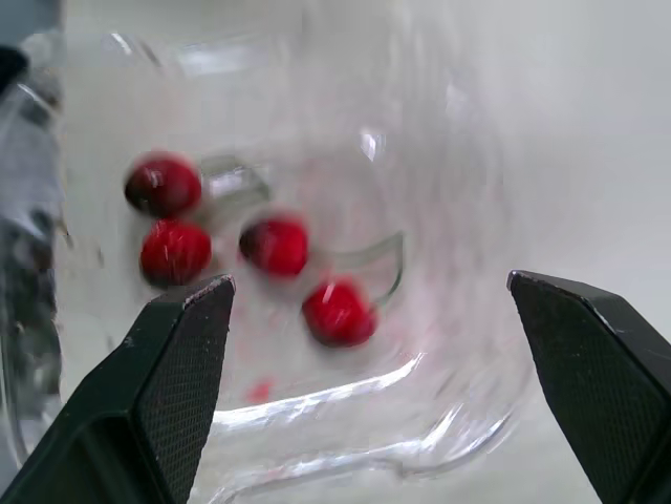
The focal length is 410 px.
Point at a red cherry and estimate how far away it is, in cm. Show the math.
Pixel: (175, 252)
Opposite edges: (143, 247), (207, 263)
Span in pixels = √((207 - 143)² + (263 - 247)²) = 66 px
Real span ≈ 2.8 cm
Depth = focal length × real span / span in pixels = 410 × 2.8 / 66 = 17.4 cm
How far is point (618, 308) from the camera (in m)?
0.072
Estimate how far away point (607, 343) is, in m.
0.066
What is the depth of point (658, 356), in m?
0.061
